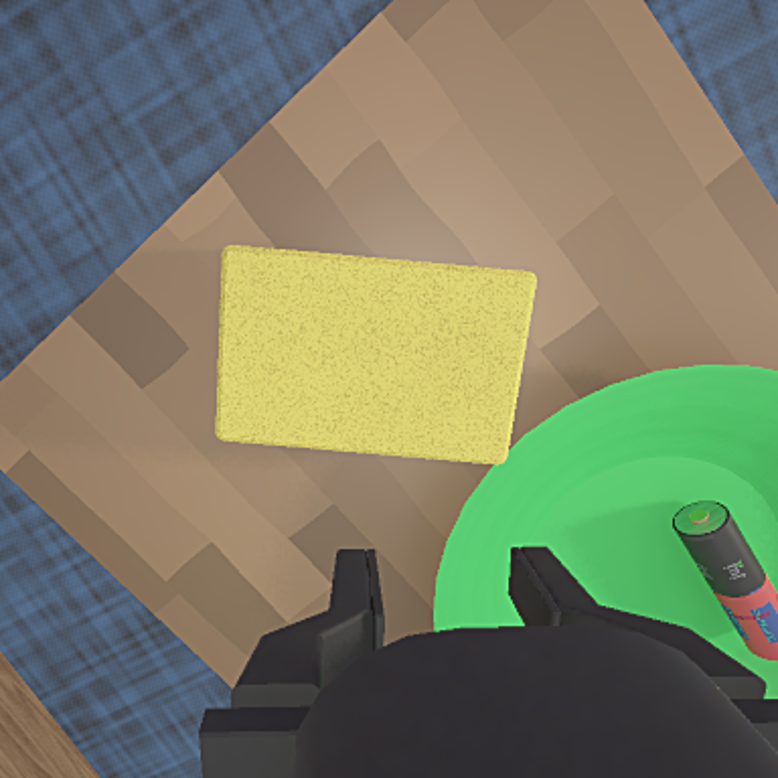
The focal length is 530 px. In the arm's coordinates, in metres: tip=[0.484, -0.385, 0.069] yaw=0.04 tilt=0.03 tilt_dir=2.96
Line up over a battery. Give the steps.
Battery: at (738, 580)
Spot straight below the gripper: (408, 461)
Offset right in the picture ≈ 0.129 m
Offset up in the picture ≈ -0.042 m
Picture right, in the arm's axes = (cos(yaw), sin(yaw)) = (cos(0.04), sin(0.04)) = (0.999, 0.040)
Picture up, in the arm's axes = (-sin(yaw), cos(yaw)) = (-0.040, 0.999)
Move = offset right × picture right + offset up × picture up = 0.129 × (0.999, 0.040) + (-0.042) × (-0.040, 0.999) = (0.131, -0.037) m
Goal = tip + move = (0.484, -0.385) + (0.131, -0.037) = (0.615, -0.422) m
Length of the move = √(0.131² + (-0.037)²) = 0.136 m
Lined up already (within 0.02 m)? 0.136 ≥ 0.02, so no
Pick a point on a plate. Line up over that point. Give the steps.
Plate: at (659, 467)
Spot straight below the gripper: (408, 461)
Offset right in the picture ≈ 0.106 m
Offset up in the picture ≈ -0.002 m
Picture right, in the arm's axes = (cos(yaw), sin(yaw)) = (cos(0.04), sin(0.04)) = (0.999, 0.040)
Picture up, in the arm's axes = (-sin(yaw), cos(yaw)) = (-0.040, 0.999)
Move = offset right × picture right + offset up × picture up = 0.106 × (0.999, 0.040) + (-0.002) × (-0.040, 0.999) = (0.106, 0.002) m
Goal = tip + move = (0.484, -0.385) + (0.106, 0.002) = (0.590, -0.383) m
Length of the move = √(0.106² + 0.002²) = 0.106 m
Lined up already (within 0.02 m)? 0.106 ≥ 0.02, so no
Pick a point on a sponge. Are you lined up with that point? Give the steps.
Sponge: at (369, 353)
Spot straight below the gripper: (408, 461)
Offset right in the picture ≈ -0.018 m
Offset up in the picture ≈ 0.053 m
Picture right, in the arm's axes = (cos(yaw), sin(yaw)) = (cos(0.04), sin(0.04)) = (0.999, 0.040)
Picture up, in the arm's axes = (-sin(yaw), cos(yaw)) = (-0.040, 0.999)
Move = offset right × picture right + offset up × picture up = -0.018 × (0.999, 0.040) + 0.053 × (-0.040, 0.999) = (-0.020, 0.052) m
Goal = tip + move = (0.484, -0.385) + (-0.020, 0.052) = (0.464, -0.333) m
Length of the move = √((-0.020)² + 0.052²) = 0.056 m
Lined up (within 0.02 m)? 0.056 ≥ 0.02, so no
